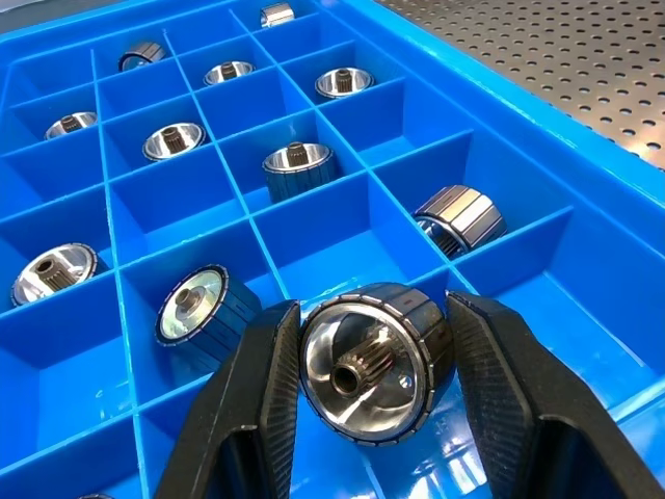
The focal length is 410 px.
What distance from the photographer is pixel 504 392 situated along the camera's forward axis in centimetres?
7.0

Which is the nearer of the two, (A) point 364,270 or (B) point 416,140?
(A) point 364,270

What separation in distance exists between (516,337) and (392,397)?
1.43 inches

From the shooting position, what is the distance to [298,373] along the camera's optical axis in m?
0.101

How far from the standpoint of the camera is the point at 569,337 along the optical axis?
0.145 meters

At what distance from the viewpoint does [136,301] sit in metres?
0.151

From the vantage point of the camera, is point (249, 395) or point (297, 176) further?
point (297, 176)

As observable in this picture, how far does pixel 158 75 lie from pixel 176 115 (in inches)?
1.92

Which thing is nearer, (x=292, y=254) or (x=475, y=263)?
(x=475, y=263)

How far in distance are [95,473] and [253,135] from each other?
147 mm

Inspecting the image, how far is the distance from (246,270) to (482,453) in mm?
118

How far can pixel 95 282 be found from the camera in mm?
147

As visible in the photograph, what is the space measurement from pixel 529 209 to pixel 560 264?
24mm

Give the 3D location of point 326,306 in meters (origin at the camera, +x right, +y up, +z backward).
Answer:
(-0.001, -0.013, -0.102)

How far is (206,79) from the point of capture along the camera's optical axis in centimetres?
25.3

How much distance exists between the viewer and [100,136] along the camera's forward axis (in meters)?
0.200

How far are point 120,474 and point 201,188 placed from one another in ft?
0.413

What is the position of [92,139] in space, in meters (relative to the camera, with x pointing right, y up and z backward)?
(-0.126, 0.059, -0.212)

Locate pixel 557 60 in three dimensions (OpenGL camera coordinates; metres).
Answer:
(0.163, 0.139, -0.294)

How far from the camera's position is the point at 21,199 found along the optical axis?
199 millimetres

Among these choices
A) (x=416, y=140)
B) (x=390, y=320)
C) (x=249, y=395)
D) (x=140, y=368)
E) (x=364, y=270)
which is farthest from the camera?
(x=416, y=140)

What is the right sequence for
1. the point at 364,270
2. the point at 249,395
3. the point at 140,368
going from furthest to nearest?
the point at 364,270
the point at 140,368
the point at 249,395

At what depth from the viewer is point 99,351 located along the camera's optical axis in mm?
166
